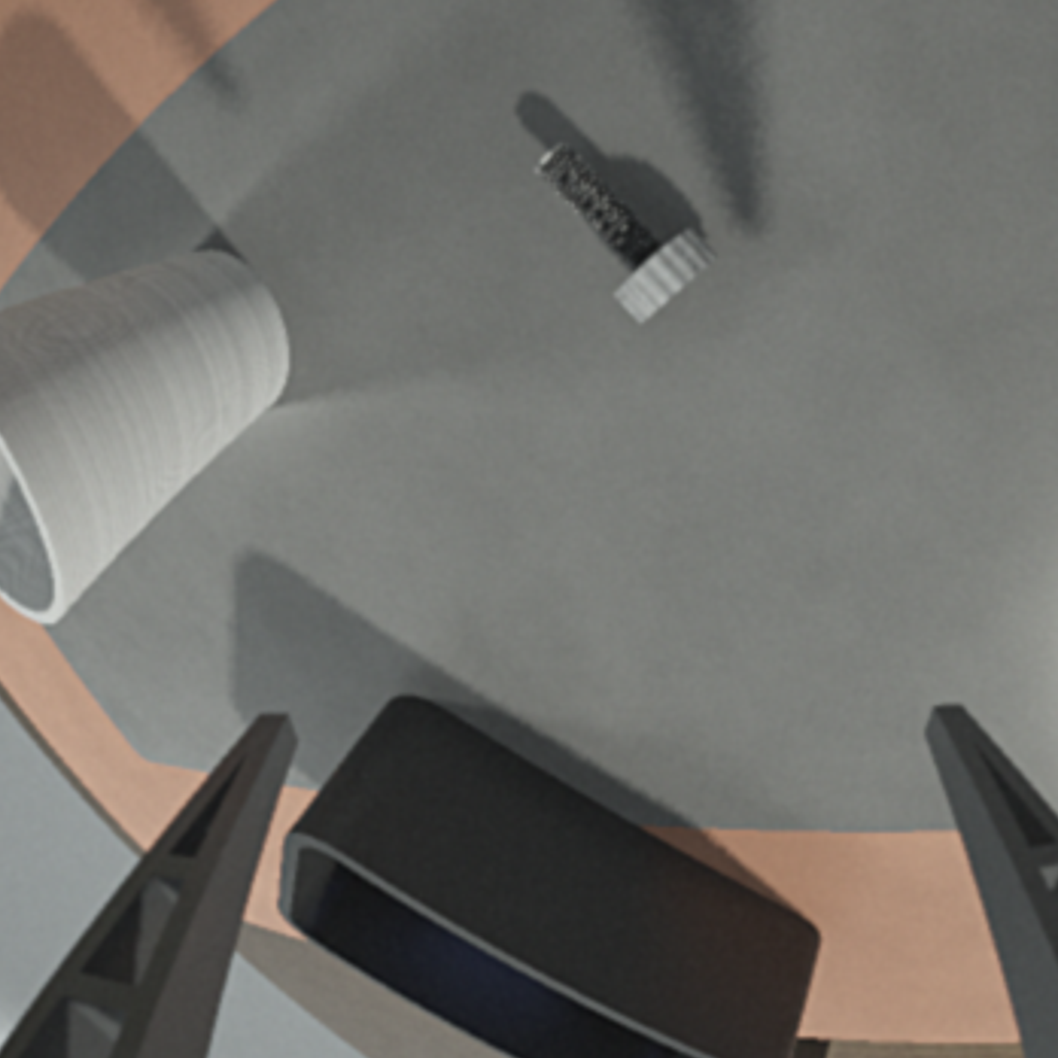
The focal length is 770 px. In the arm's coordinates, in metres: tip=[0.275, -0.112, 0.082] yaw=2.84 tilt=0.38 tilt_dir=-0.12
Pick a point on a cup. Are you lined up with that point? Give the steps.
Cup: at (86, 414)
Spot straight below the gripper: (742, 462)
Offset right in the image: about -0.114 m
Offset up in the image: about 0.029 m
Image right, in the arm's axes = (cos(yaw), sin(yaw)) = (cos(2.84), sin(2.84)) = (-0.955, 0.297)
Image up, in the arm's axes = (-sin(yaw), cos(yaw)) = (-0.297, -0.955)
Move = offset right * image right + offset up * image up = -0.114 * (-0.955, 0.297) + 0.029 * (-0.297, -0.955) = (0.100, -0.062) m
Goal = tip + move = (0.275, -0.112) + (0.100, -0.062) = (0.375, -0.174) m
Length of the move = sqrt(0.100^2 + (-0.062)^2) = 0.118 m
Lined up (within 0.02 m)? 0.118 >= 0.02, so no
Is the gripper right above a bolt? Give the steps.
Bolt: at (627, 235)
Spot straight below the gripper: (742, 462)
Offset right in the image: about -0.021 m
Offset up in the image: about 0.048 m
Image right, in the arm's axes = (cos(yaw), sin(yaw)) = (cos(2.84), sin(2.84)) = (-0.955, 0.297)
Image up, in the arm's axes = (-sin(yaw), cos(yaw)) = (-0.297, -0.955)
Move = offset right * image right + offset up * image up = -0.021 * (-0.955, 0.297) + 0.048 * (-0.297, -0.955) = (0.006, -0.052) m
Goal = tip + move = (0.275, -0.112) + (0.006, -0.052) = (0.281, -0.164) m
Length of the move = sqrt(0.006^2 + (-0.052)^2) = 0.052 m
Lined up (within 0.02 m)? 0.052 >= 0.02, so no
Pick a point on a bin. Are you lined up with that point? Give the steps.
Bin: at (548, 919)
Spot straight below the gripper: (742, 462)
Offset right in the image: about -0.033 m
Offset up in the image: about -0.137 m
Image right, in the arm's axes = (cos(yaw), sin(yaw)) = (cos(2.84), sin(2.84)) = (-0.955, 0.297)
Image up, in the arm's axes = (-sin(yaw), cos(yaw)) = (-0.297, -0.955)
Move = offset right * image right + offset up * image up = -0.033 * (-0.955, 0.297) + (-0.137) * (-0.297, -0.955) = (0.072, 0.121) m
Goal = tip + move = (0.275, -0.112) + (0.072, 0.121) = (0.347, 0.009) m
Length of the move = sqrt(0.072^2 + 0.121^2) = 0.141 m
Lined up (within 0.02 m)? 0.141 >= 0.02, so no
